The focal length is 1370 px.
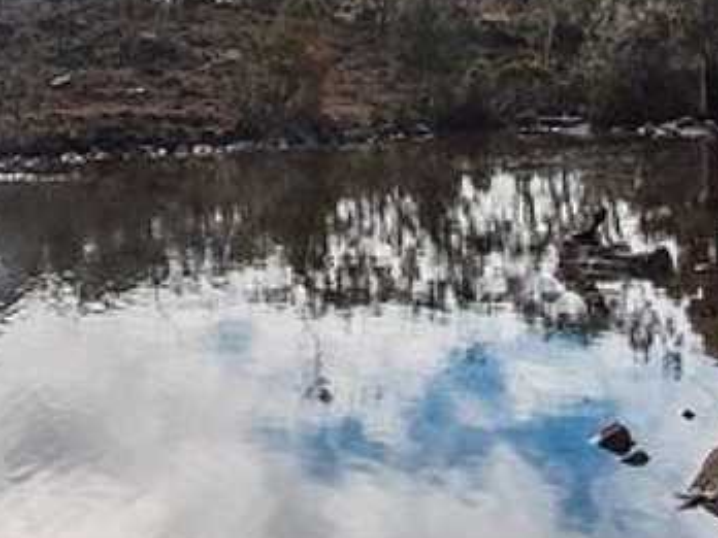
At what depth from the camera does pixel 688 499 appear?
16.2 metres

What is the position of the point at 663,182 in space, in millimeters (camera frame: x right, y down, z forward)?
(11251, -3212, 50440)

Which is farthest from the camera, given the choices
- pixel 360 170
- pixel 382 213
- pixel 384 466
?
pixel 360 170

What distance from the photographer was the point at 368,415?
69.8 ft

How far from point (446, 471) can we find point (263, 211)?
30356 mm

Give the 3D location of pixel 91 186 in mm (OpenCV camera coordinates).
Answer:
(-11117, -3468, 57290)

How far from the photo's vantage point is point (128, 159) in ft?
229

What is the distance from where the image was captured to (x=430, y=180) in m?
55.2

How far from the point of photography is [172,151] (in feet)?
239

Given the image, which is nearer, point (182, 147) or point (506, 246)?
point (506, 246)

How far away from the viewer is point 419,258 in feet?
120

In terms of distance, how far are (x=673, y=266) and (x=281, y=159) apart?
3660 cm

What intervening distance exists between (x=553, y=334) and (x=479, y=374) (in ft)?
10.5

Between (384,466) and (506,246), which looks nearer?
(384,466)

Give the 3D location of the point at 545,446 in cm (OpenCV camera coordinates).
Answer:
(255, 240, 1896)

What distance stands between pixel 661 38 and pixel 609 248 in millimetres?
44393

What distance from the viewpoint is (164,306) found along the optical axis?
31289 millimetres

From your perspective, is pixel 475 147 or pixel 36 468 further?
pixel 475 147

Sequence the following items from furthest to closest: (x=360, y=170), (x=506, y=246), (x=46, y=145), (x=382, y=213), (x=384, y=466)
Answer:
(x=46, y=145)
(x=360, y=170)
(x=382, y=213)
(x=506, y=246)
(x=384, y=466)

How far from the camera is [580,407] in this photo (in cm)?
2087

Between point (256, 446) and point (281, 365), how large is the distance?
17.3 feet

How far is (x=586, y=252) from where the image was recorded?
111 feet

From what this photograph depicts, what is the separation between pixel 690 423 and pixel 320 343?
904cm
